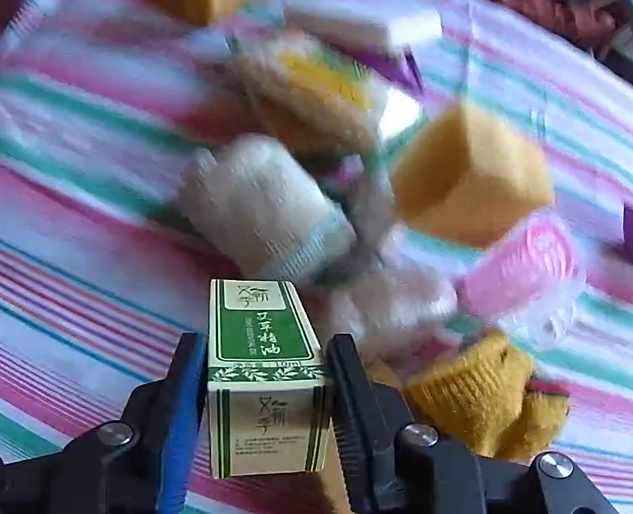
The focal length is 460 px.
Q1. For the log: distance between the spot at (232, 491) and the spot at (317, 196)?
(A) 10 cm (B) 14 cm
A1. B

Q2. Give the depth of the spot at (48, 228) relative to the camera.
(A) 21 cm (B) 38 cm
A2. A

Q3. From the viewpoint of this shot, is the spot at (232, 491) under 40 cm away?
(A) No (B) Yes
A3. B

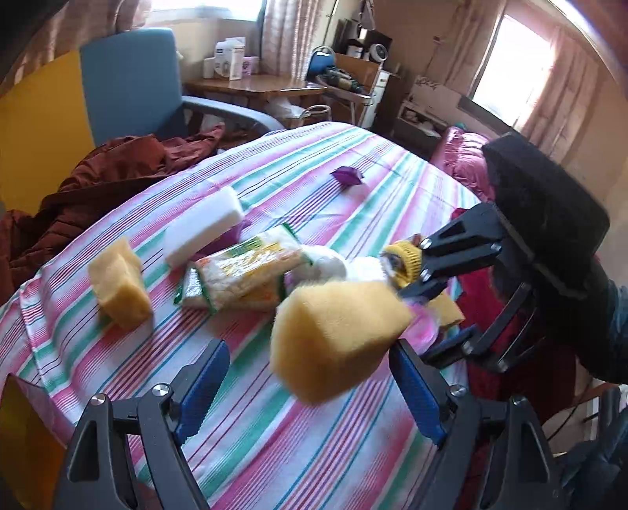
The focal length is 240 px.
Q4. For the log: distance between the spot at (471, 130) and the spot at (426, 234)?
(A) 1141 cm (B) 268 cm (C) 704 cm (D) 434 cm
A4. B

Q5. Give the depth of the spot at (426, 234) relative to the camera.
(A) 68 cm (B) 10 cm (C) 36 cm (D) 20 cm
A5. C

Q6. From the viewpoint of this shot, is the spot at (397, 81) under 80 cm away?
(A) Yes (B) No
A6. B

